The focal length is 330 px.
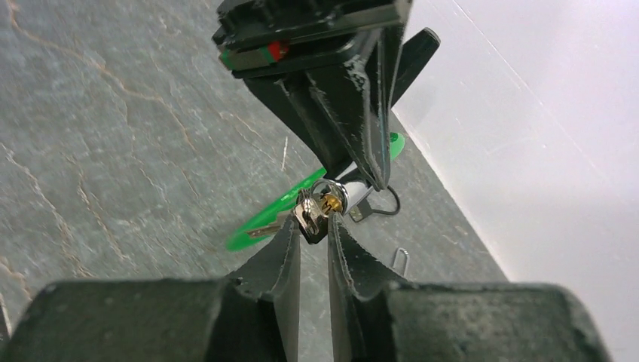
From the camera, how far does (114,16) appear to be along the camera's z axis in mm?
414

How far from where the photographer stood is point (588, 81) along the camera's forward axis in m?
0.540

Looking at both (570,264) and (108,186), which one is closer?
(108,186)

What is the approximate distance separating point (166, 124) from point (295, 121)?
27.7 cm

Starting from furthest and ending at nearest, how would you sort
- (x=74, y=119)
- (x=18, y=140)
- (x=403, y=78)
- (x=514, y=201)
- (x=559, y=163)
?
(x=514, y=201) > (x=559, y=163) > (x=403, y=78) > (x=74, y=119) > (x=18, y=140)

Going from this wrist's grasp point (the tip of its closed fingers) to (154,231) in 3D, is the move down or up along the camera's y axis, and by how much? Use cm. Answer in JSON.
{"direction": "down", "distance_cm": 2.9}

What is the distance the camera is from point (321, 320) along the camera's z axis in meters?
0.351

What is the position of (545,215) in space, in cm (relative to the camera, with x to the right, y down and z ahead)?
(43.4, 6.3, 61.4)

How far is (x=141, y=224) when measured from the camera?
295 mm

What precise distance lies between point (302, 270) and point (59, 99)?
301 millimetres

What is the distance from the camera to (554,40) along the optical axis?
55.9cm

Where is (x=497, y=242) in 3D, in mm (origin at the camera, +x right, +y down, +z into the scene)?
(377, 126, 679)

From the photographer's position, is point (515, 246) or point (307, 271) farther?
point (515, 246)

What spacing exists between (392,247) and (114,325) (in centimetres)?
48.6

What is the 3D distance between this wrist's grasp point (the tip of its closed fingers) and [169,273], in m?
0.200

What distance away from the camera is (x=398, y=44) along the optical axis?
0.149 meters

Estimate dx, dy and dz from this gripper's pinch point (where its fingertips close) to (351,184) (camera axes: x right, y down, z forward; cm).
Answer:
(1.7, -1.6, 0.8)

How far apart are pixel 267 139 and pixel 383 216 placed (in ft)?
0.713

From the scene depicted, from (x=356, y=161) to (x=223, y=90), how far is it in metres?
0.359

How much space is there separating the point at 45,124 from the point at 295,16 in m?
0.303

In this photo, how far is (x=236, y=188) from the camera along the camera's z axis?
380mm

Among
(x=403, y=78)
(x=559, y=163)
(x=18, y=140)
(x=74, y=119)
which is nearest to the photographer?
(x=18, y=140)

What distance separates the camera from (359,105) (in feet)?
0.397

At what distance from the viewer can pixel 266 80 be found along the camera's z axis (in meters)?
0.132

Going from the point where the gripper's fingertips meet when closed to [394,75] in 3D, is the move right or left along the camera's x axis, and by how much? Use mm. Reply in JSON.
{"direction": "right", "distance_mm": 38}

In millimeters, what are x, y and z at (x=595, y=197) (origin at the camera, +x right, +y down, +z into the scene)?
(484, 26, 561)
